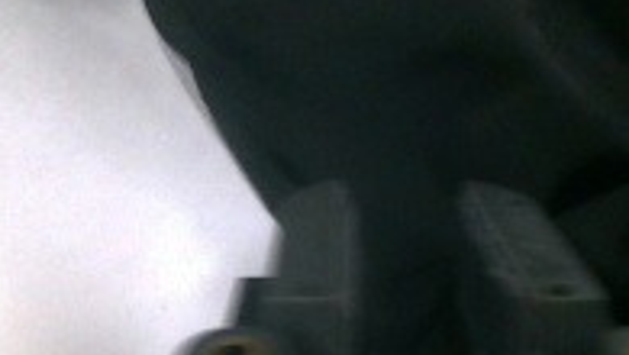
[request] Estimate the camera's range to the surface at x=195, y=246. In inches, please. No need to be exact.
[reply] 4 inches.
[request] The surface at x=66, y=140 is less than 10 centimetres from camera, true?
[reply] No.
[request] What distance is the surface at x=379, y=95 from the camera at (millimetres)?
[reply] 129 millimetres.
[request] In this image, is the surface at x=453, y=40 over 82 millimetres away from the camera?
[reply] Yes.
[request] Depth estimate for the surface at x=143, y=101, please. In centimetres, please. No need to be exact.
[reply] 14 centimetres.
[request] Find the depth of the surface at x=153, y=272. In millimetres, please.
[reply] 122 millimetres.
